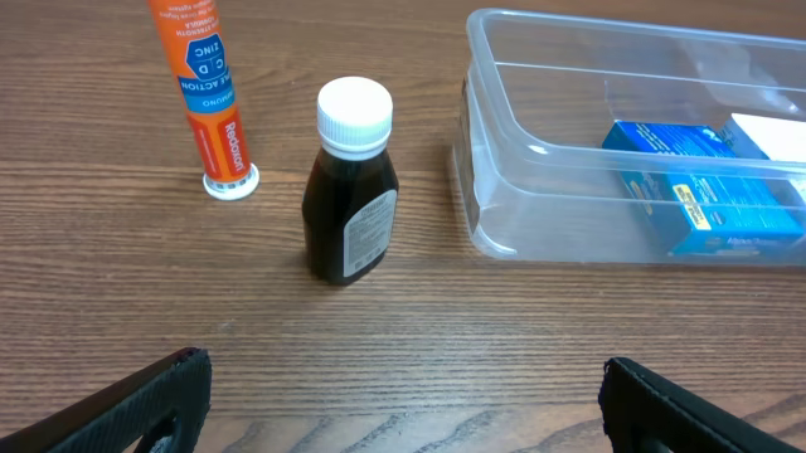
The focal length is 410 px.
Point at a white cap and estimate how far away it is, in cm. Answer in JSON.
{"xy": [354, 102], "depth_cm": 15.7}
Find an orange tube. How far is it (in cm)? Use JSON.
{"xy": [189, 39], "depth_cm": 17.9}
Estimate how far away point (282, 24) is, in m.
0.400
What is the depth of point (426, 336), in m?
0.220
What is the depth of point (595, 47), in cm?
26.3
